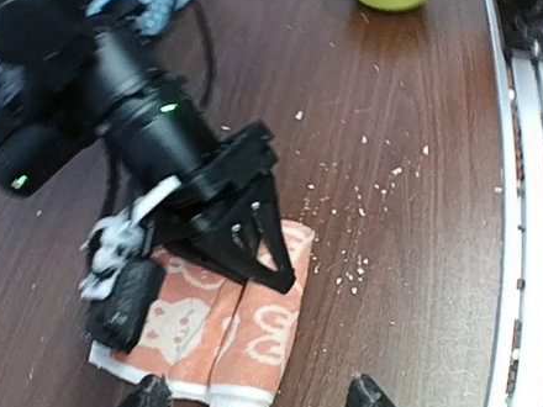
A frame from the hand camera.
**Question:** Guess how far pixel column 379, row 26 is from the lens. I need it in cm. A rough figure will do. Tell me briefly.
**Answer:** 41 centimetres, roughly.

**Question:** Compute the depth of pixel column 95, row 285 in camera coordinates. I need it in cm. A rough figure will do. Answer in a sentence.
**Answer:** Its depth is about 19 centimetres.

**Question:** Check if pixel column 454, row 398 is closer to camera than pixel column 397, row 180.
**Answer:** Yes

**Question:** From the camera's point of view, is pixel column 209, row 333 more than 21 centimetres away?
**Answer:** Yes

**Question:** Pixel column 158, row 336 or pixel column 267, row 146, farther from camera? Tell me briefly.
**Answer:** Pixel column 158, row 336, by depth.

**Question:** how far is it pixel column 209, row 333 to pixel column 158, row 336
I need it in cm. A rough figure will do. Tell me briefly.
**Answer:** Around 4 centimetres, point to point.

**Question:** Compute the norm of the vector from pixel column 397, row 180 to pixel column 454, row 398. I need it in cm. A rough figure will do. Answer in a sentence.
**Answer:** They're about 17 centimetres apart.

